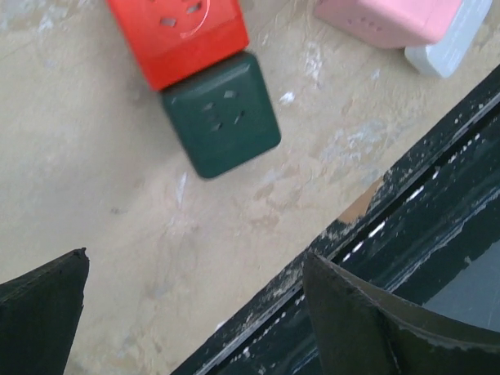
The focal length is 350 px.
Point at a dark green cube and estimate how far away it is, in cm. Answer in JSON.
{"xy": [217, 105], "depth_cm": 18.6}
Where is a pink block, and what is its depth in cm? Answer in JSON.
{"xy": [393, 24], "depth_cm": 19.7}
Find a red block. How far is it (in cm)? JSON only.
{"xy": [184, 33], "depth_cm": 17.1}
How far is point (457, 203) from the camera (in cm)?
32.1
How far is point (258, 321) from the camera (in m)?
0.339
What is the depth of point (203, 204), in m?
0.272
